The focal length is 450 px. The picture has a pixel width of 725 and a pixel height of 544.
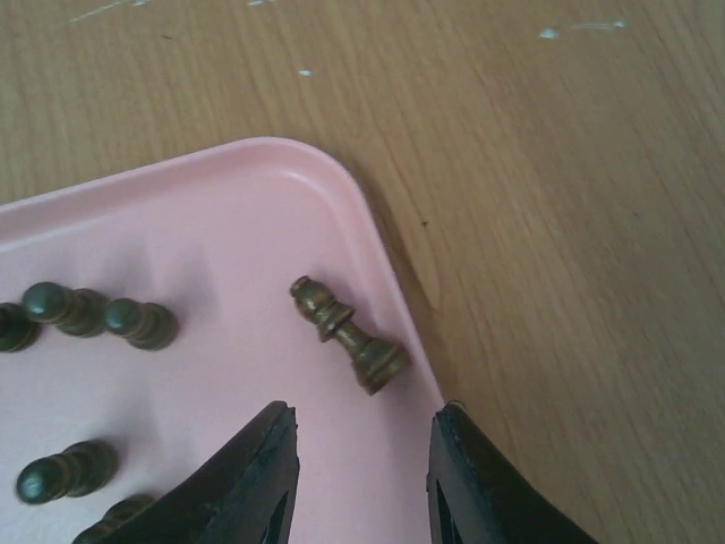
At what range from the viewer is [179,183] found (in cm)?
15.4

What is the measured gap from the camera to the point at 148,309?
5.21 inches

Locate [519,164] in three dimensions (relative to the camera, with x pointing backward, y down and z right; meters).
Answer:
(-0.172, -0.041, 0.061)

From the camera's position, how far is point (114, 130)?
0.165 metres

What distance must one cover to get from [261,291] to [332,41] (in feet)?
0.357

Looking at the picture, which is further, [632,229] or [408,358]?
[632,229]

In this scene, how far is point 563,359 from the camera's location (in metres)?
0.153

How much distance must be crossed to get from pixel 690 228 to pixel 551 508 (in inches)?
6.34

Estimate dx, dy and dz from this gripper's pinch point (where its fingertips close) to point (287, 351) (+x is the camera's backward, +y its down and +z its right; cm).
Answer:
(-5.1, -0.7, -2.6)

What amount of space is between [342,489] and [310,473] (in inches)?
0.43

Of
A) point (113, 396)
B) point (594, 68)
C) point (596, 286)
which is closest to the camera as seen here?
point (113, 396)

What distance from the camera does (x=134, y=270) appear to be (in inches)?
5.87

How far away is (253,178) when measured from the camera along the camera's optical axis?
0.526 feet

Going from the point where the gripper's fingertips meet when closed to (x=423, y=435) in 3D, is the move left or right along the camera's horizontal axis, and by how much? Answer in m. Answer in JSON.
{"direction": "right", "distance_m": 0.018}

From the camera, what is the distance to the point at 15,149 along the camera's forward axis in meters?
0.161

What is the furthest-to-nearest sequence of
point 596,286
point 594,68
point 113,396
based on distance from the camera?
point 594,68 > point 596,286 > point 113,396

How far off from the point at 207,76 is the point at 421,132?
0.286ft

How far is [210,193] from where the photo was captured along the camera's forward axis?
0.518 ft

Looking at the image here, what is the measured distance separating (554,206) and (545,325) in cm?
4.6

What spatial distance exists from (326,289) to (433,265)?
0.135ft

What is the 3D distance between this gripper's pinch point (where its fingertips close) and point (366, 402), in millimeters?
49

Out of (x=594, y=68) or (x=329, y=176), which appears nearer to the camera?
(x=329, y=176)

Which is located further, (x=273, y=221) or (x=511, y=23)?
(x=511, y=23)

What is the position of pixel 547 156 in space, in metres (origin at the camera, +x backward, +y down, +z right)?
(-0.174, -0.045, 0.073)

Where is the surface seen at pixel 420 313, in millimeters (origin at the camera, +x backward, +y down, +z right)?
(-155, 15, 20)

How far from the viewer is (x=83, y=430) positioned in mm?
135

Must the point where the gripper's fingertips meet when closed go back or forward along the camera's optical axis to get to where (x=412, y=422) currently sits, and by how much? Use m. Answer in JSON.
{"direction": "forward", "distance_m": 0.047}
